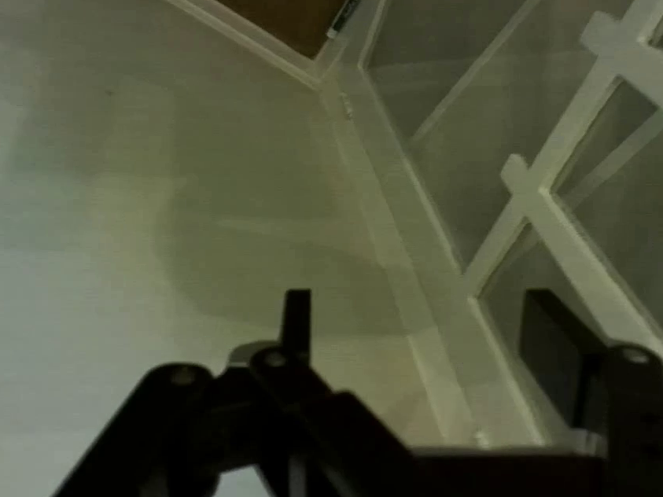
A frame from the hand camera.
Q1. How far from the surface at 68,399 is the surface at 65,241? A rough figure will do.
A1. roughly 5 inches

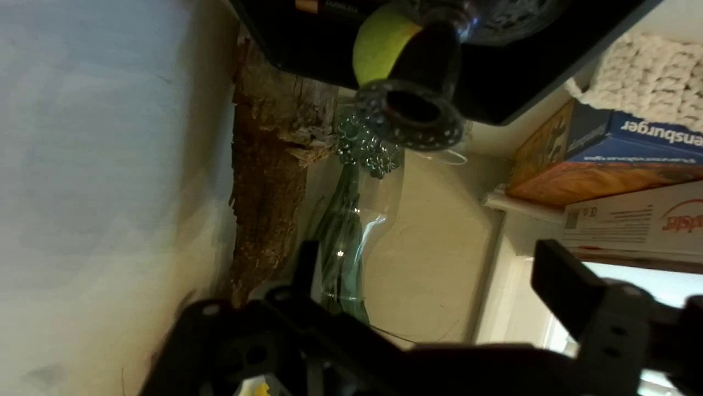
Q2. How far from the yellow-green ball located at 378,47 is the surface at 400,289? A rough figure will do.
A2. roughly 15 inches

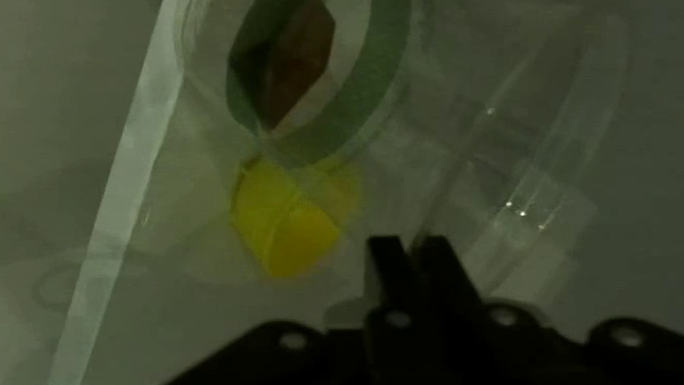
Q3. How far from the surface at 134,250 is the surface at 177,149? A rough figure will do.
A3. roughly 2 inches

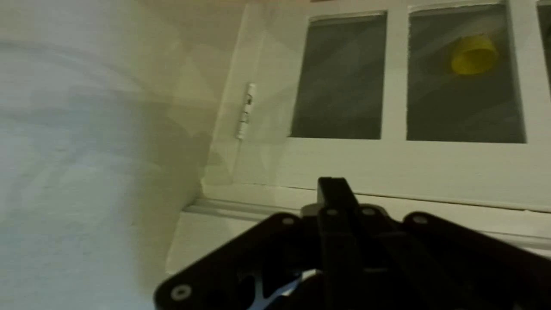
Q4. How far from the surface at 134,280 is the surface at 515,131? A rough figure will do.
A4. roughly 15 inches

